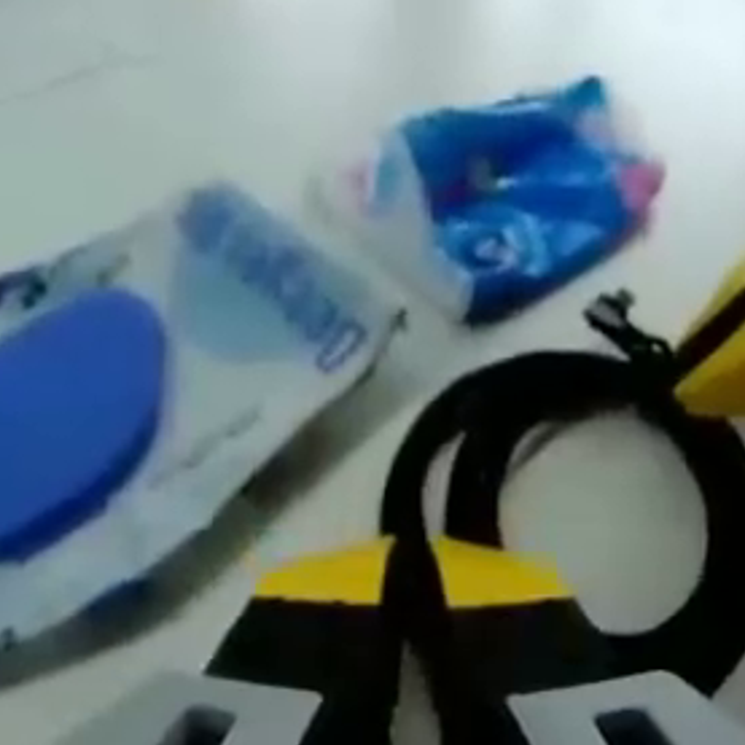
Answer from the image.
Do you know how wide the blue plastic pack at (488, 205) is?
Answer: Around 7.6 centimeters across.
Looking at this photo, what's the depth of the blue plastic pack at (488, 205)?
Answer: Depth: 21.3 centimeters.
